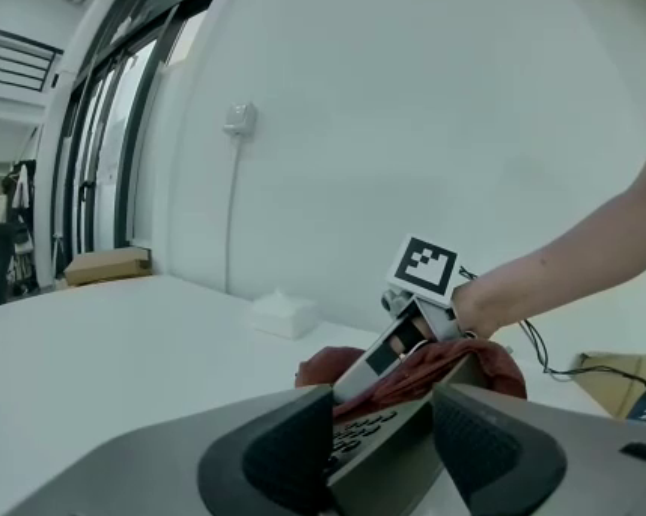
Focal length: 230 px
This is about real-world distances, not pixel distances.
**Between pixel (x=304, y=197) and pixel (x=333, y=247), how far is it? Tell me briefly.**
Just about 5.9 inches.

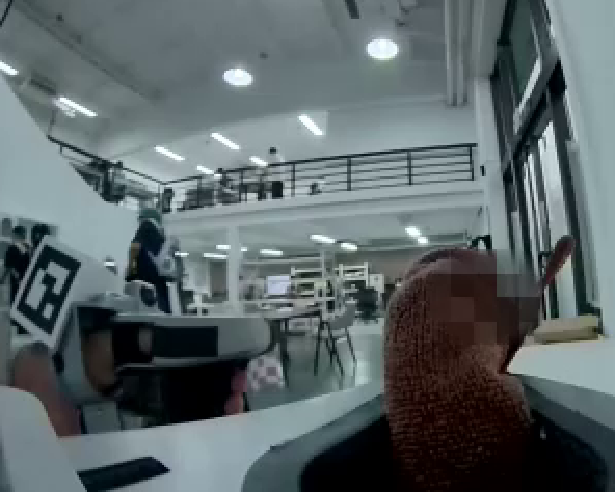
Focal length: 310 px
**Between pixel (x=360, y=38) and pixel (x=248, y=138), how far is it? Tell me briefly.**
Just about 104.7 inches.

